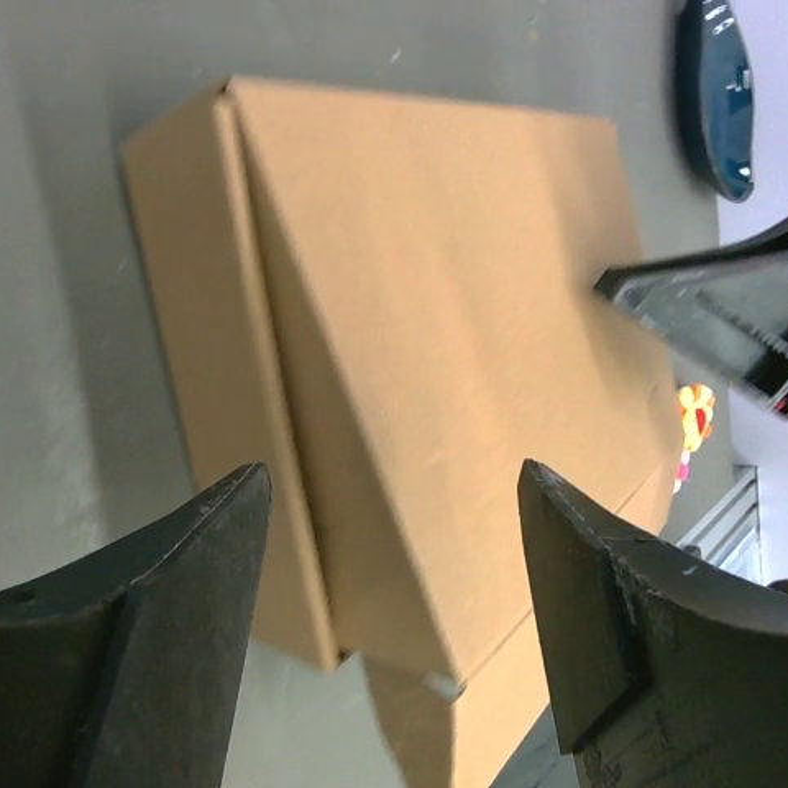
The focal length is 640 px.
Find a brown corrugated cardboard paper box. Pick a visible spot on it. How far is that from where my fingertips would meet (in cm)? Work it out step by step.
Where the fingertips would meet: at (391, 477), depth ≈ 14.9 cm
Brown corrugated cardboard paper box: at (373, 263), depth ≈ 19.4 cm
Forward = object depth - fingertip depth = 19.4 - 14.9 = 4.5 cm
Right of the fingertips ≈ -0.5 cm
Down from the fingertips ≈ -5.9 cm
Total distance = sqrt(forward^2 + right^2 + down^2) = sqrt(4.5^2 + (-0.5)^2 + (-5.9)^2) = 7.4 cm
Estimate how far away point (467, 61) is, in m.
0.355
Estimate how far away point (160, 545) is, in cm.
9.5
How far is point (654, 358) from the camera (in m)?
0.328
